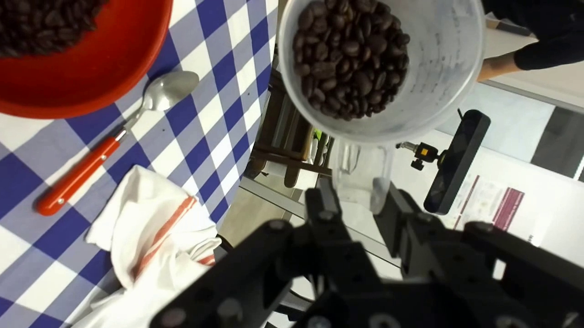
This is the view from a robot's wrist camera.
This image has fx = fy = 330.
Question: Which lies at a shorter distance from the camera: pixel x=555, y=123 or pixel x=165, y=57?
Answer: When pixel x=555, y=123 and pixel x=165, y=57 are compared by distance to the camera, the closer is pixel x=165, y=57.

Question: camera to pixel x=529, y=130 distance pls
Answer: Pixel x=529, y=130 sits 2.87 metres from the camera.

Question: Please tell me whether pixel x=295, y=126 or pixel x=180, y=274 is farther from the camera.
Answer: Checking pixel x=295, y=126 against pixel x=180, y=274, the farther from the camera turns out to be pixel x=295, y=126.

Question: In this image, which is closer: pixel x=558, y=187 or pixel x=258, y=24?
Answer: The nearer to the camera, of pixel x=558, y=187 and pixel x=258, y=24, is pixel x=258, y=24.

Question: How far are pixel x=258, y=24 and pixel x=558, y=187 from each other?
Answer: The actual distance between pixel x=258, y=24 and pixel x=558, y=187 is close to 3.31 metres.

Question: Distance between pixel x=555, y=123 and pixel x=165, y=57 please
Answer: The real-world distance between pixel x=555, y=123 and pixel x=165, y=57 is approximately 3.37 metres.

